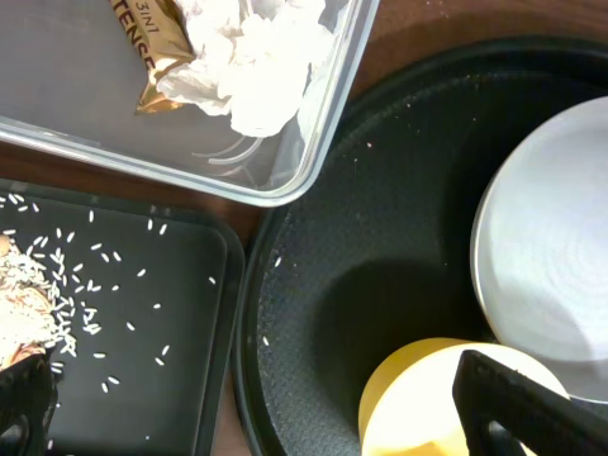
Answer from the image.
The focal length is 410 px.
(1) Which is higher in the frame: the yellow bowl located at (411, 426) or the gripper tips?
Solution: The gripper tips are higher in the frame.
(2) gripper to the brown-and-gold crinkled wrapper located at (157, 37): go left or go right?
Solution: I'm going with left.
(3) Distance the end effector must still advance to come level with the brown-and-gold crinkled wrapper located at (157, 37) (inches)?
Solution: The brown-and-gold crinkled wrapper located at (157, 37): 6.5 inches.
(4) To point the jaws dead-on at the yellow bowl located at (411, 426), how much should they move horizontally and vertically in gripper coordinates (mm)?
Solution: Move 97 millimetres right and 152 millimetres down.
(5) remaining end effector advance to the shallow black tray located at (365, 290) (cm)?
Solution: It's 14.7 centimetres.
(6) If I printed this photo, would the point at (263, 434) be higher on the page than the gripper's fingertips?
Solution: No.
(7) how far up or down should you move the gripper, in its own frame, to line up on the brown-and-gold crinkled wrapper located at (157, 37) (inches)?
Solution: You'd move 2.7 inches up.
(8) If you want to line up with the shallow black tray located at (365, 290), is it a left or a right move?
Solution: The answer is right.
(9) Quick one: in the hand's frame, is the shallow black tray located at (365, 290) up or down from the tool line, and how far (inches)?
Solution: It's 3.1 inches down in the gripper's frame.
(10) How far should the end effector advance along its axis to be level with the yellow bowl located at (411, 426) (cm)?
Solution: Close to 10.5 centimetres.
